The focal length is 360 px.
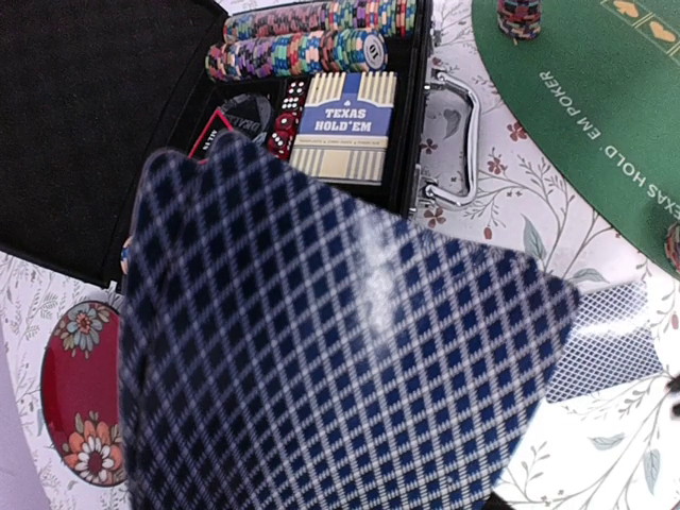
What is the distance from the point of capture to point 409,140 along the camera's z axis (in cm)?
21.2

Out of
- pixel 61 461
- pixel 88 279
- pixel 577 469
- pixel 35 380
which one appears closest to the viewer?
pixel 577 469

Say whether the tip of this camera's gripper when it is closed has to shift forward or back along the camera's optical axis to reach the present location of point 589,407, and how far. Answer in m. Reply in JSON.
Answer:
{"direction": "forward", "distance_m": 0.072}

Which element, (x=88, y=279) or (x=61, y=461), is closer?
(x=88, y=279)

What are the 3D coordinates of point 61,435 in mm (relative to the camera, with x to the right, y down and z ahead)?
(-252, 169, 235)

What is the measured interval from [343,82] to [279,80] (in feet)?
0.200

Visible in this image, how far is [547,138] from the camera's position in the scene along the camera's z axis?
22.0 cm

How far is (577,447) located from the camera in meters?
0.160

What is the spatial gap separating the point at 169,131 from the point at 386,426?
0.288 meters

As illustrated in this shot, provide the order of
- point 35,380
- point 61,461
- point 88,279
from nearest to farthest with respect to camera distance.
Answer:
point 88,279 → point 61,461 → point 35,380

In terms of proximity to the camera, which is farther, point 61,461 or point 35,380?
point 35,380

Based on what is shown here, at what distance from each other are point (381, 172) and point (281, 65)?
131mm

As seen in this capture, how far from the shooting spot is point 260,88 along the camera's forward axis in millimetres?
291

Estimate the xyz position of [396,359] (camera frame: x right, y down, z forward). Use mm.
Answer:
(9, 16, 50)

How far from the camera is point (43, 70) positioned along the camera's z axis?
182 millimetres

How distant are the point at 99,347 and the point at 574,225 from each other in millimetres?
376

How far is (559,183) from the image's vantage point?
21.1 centimetres

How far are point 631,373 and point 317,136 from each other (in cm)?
25.8

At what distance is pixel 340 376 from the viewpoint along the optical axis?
0.051 meters

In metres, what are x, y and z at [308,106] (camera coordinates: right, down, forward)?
(-0.020, -0.103, 0.245)

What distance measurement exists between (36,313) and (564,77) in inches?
22.35

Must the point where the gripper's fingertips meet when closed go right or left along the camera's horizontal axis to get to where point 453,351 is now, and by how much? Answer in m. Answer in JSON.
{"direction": "right", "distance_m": 0.016}

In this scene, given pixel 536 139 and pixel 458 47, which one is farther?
pixel 458 47

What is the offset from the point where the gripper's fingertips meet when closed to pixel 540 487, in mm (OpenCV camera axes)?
(120, 88, 65)

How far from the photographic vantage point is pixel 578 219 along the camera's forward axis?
20.1 cm

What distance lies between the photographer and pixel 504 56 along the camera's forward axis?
25.0cm

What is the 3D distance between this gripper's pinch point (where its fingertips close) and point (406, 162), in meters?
0.160
